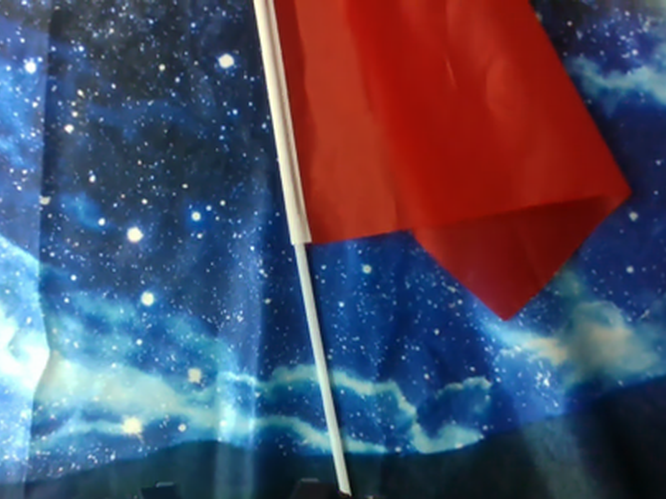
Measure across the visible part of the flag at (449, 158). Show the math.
Actual size ≈ 16.7 cm
Edges: (299, 158), (612, 158)
Apparent size = 612 - 299 = 313 px
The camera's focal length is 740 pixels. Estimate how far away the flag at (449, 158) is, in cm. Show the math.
Depth = focal length · actual size / apparent size = 740 · 16.7 / 313 = 39.5 cm
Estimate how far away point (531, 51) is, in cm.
40.0
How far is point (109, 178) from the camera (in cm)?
43.2
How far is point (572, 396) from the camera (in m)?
0.405
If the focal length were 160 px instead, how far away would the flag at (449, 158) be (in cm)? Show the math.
Depth = focal length · actual size / apparent size = 160 · 16.7 / 313 = 8.5 cm
